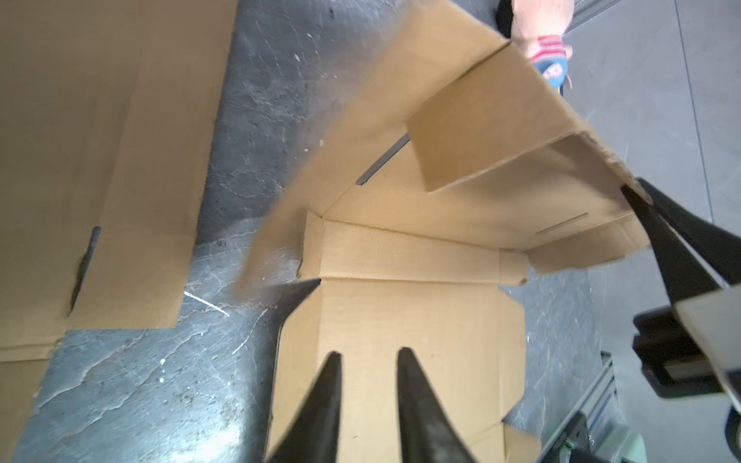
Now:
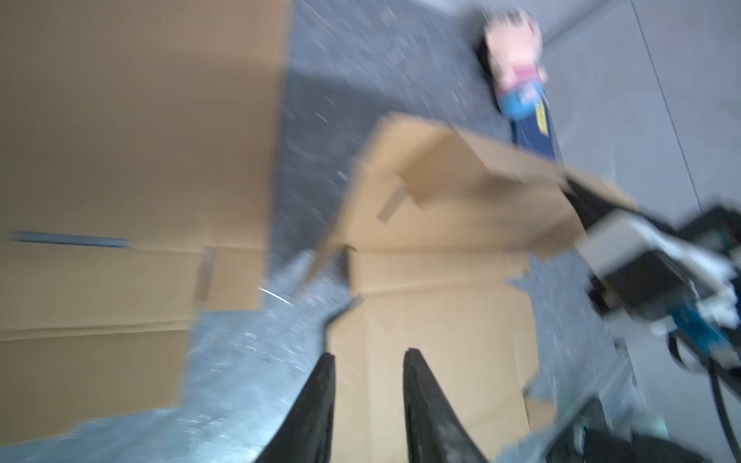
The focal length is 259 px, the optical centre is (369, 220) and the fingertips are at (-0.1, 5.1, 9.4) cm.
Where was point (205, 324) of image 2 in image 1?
[86, 349]
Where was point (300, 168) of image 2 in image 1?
[259, 124]
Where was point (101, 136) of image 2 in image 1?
out of view
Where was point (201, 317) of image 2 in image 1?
[79, 339]
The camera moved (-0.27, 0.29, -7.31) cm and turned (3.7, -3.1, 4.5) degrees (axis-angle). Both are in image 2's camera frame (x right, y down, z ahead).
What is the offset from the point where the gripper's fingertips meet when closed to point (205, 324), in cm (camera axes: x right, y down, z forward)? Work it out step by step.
Match in image 1: (86, 349)
Lens distortion: small
Without the rotation = (86, 349) rotated by (-3.7, 3.1, -4.5) degrees = (117, 384)
Parallax in x = 117 − 205 = -88 px
Pixels from centre = 117 − 369 = -252 px
Depth = (focal length × move right − pixels from centre × move ahead) / parallax = (259 × (-0.27) − (-252) × (-7.31)) / (-88) = (-69.93 − 1842.12) / (-88) = -1912.05 / (-88) = 21.7 cm
Right of the camera ≈ -13.7 cm
Down from the camera ≈ 8.2 cm
Offset = (right, down, depth) − fingertips = (-13.7, 8.2, 21.7) − (-0.1, 5.1, 9.4) = (-13.6, 3.1, 12.3) cm
Is that point where the fingertips would close? no
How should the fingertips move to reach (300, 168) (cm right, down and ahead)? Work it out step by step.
Match in image 1: (259, 124)
Lens distortion: small
Without the rotation = (259, 124) rotated by (-3.7, 3.1, -4.5) degrees = (271, 152)
Parallax in x = 271 − 300 = -29 px
Pixels from centre = 271 − 369 = -98 px
Depth = (focal length × move right − pixels from centre × move ahead) / parallax = (259 × (-0.27) − (-98) × (-7.31)) / (-29) = (-69.93 − 716.38) / (-29) = -786.31 / (-29) = 27.1 cm
Right of the camera ≈ -7.3 cm
Down from the camera ≈ -5.0 cm
Offset = (right, down, depth) − fingertips = (-7.3, -5.0, 27.1) − (-0.1, 5.1, 9.4) = (-7.2, -10.1, 17.7) cm
Is that point where the fingertips would close? no
